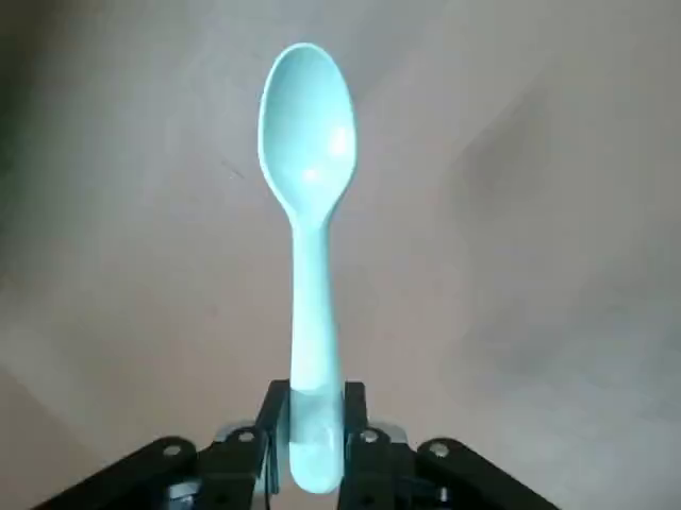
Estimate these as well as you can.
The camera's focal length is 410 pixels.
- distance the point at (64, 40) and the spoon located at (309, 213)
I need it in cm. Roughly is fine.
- About 27 centimeters apart.
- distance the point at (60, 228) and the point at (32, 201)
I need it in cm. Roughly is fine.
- About 3 centimeters apart.
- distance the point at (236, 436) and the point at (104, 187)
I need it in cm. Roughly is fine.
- About 26 centimeters apart.
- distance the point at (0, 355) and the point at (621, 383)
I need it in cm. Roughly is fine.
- About 51 centimeters apart.
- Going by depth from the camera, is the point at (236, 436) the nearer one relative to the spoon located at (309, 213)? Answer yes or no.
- Yes.
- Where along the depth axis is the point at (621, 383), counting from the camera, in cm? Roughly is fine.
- The depth is 23 centimeters.
